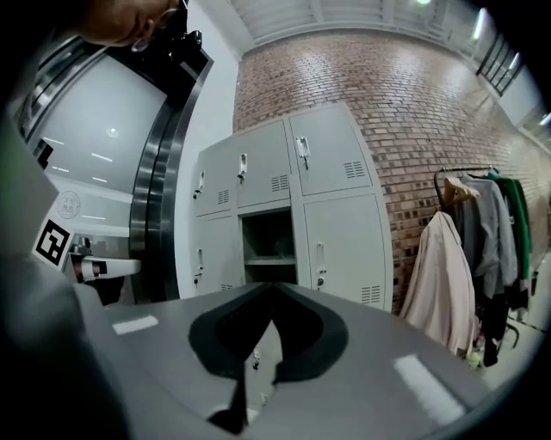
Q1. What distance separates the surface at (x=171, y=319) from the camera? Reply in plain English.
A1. Approximately 1.6 in.

